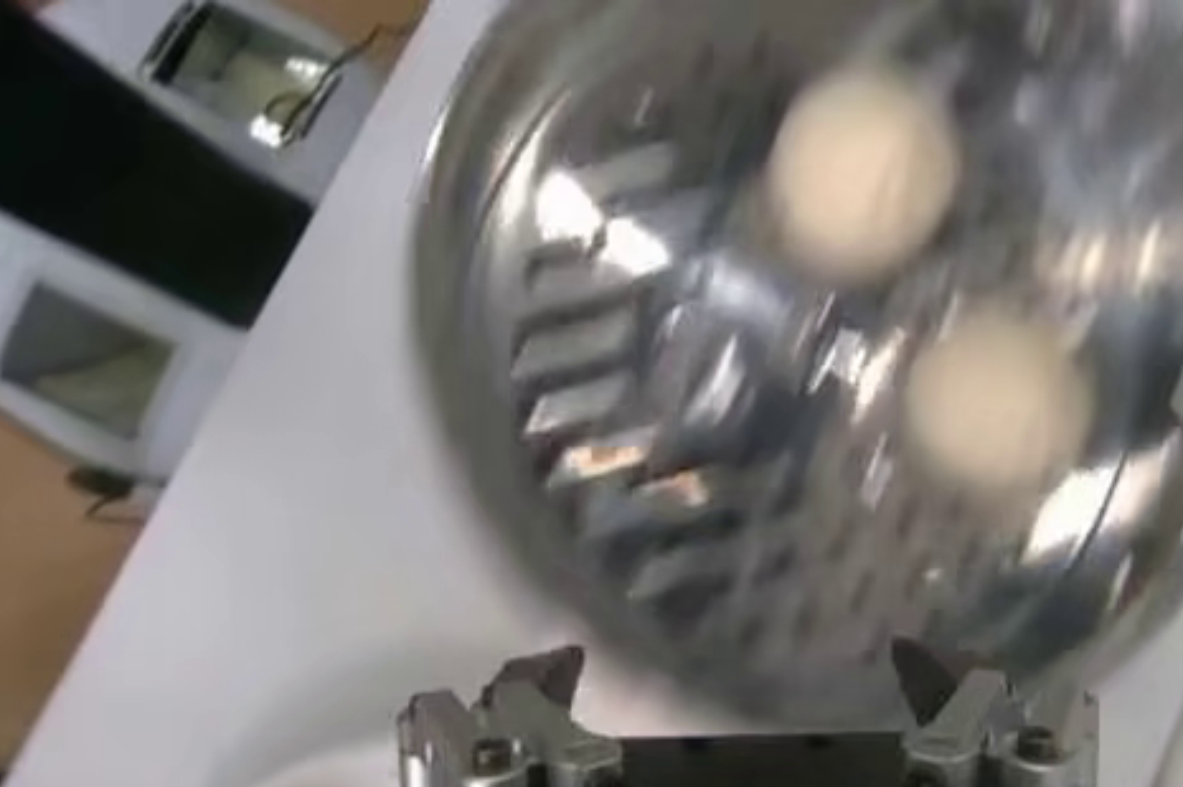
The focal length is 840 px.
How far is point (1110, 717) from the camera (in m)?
0.51
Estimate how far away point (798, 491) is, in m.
0.34
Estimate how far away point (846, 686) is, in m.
0.34
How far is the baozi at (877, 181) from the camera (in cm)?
32.6
